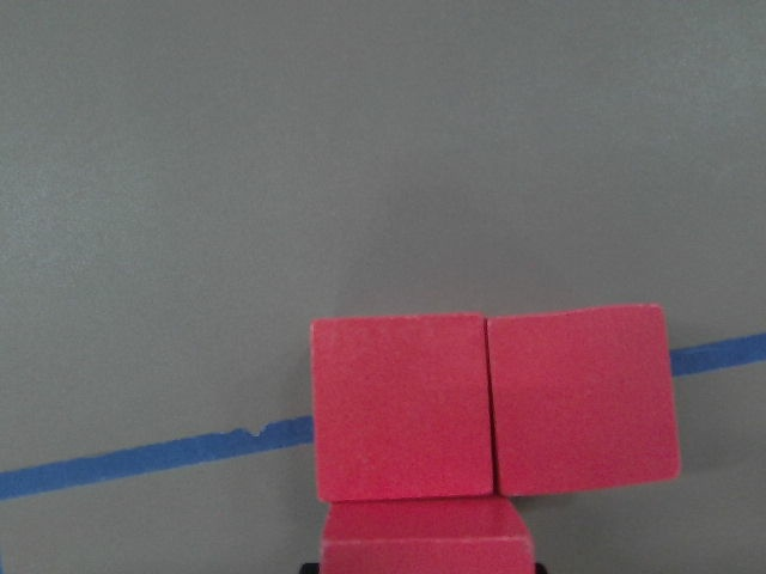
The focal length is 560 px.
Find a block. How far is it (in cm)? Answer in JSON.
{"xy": [402, 431], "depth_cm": 15.4}
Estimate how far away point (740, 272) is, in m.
0.207
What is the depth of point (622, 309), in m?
0.156
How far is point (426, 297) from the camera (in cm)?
20.5
